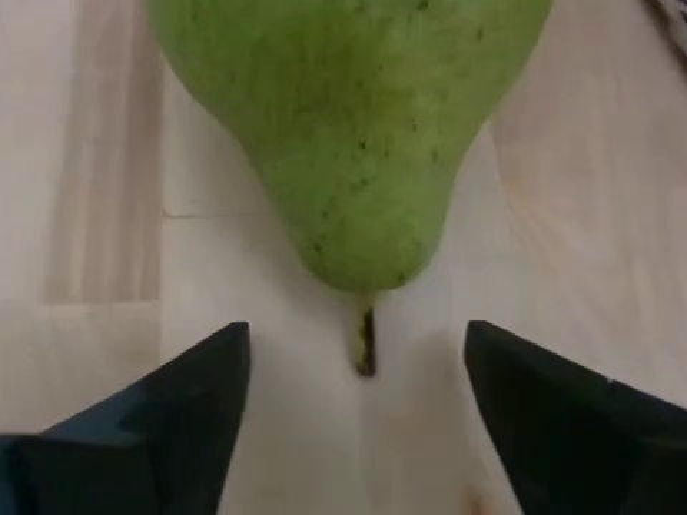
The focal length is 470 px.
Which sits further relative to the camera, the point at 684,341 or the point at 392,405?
the point at 684,341

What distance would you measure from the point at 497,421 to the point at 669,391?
0.218ft

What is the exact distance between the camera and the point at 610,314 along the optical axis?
131mm

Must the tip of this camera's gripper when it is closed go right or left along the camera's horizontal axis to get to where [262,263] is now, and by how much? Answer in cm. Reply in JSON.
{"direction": "left", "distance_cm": 2.3}

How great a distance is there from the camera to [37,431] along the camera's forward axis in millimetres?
96

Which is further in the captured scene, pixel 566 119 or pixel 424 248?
pixel 566 119

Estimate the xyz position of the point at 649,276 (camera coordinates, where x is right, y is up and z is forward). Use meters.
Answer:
(0.086, -0.005, 0.136)

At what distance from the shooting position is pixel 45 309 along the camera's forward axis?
0.336 feet

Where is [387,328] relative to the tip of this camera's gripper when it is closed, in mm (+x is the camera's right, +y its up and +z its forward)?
(8, 1, 8)

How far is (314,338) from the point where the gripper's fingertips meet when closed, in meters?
0.01

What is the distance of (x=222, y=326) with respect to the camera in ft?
0.36

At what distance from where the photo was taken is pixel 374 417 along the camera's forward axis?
111 mm

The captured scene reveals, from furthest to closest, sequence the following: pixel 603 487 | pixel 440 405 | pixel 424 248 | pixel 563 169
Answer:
1. pixel 563 169
2. pixel 440 405
3. pixel 424 248
4. pixel 603 487

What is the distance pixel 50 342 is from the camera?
101 millimetres

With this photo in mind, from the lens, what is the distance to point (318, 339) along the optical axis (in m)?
0.11

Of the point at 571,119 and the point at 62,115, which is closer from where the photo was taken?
the point at 62,115

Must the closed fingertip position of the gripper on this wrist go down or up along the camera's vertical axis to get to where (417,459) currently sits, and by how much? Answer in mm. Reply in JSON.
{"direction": "down", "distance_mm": 29}

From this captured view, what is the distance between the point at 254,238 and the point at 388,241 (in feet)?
0.14

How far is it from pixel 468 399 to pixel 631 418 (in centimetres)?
5.5

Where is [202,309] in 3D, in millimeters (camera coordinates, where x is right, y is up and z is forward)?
(-34, -13, 110)

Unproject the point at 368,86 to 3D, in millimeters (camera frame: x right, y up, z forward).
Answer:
(4, 26, 72)

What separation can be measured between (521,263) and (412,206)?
5.7 cm

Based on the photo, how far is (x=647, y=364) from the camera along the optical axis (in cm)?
12.9

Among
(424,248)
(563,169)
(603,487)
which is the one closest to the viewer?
(603,487)

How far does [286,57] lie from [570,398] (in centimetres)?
6.7

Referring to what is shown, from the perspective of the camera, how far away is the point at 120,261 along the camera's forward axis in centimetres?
10.9

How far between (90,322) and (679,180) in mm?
171
